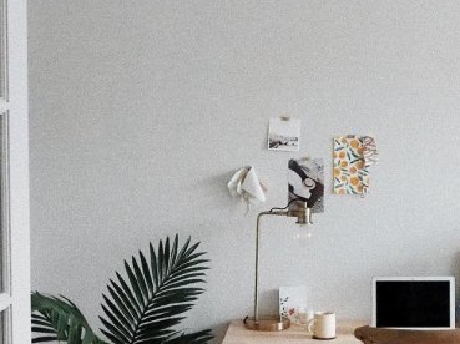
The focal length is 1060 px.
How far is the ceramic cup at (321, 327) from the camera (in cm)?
366.8
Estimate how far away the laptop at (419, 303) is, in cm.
381.2
